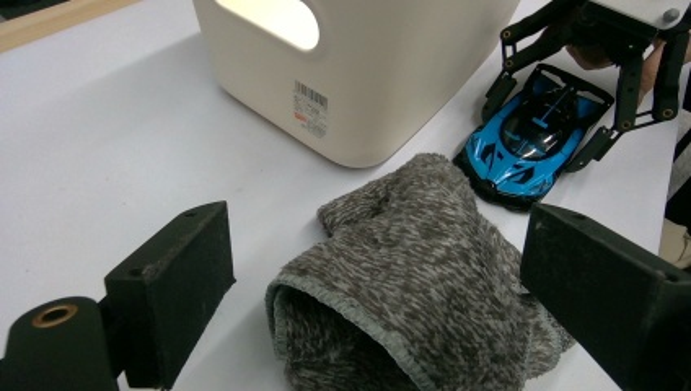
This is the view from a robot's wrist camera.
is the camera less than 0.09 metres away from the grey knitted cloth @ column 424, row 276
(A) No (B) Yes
A
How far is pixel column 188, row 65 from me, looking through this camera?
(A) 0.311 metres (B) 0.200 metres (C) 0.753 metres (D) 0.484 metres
A
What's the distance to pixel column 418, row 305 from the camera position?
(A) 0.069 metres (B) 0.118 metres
B
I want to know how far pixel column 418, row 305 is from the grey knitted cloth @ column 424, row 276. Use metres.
0.012 metres
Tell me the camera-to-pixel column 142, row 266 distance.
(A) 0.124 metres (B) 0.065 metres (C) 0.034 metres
B
